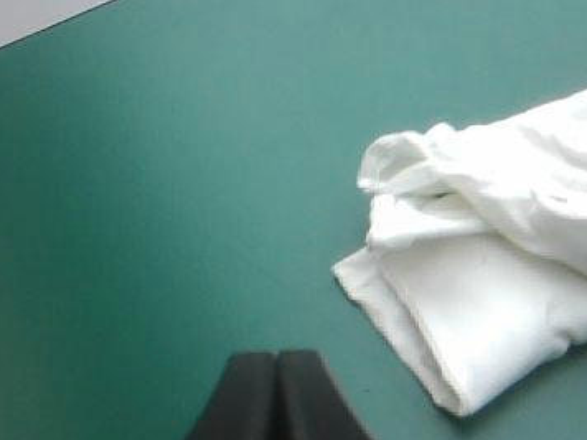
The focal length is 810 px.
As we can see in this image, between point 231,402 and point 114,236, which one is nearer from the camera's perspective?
point 231,402

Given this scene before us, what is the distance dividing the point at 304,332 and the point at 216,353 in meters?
0.06

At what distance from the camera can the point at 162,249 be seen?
1.804 ft

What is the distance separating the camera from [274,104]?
0.60m

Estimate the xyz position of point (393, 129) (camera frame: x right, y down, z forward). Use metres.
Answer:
(0.070, -0.064, 0.571)

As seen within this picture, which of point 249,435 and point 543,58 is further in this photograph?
point 543,58

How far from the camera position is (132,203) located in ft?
1.87

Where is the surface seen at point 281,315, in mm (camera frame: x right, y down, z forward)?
(-8, 60, 514)

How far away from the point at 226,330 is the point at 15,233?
17.5cm

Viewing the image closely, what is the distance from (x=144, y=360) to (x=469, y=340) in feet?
0.65

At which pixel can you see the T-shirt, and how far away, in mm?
[574, 228], 466 mm

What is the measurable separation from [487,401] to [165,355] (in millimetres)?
195

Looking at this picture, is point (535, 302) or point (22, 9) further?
point (22, 9)

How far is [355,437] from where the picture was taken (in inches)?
3.60

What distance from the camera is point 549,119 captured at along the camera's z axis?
54.5 centimetres

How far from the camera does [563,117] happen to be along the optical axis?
0.54 meters

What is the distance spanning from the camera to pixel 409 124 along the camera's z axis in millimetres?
570

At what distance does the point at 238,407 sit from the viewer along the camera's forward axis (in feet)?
0.32
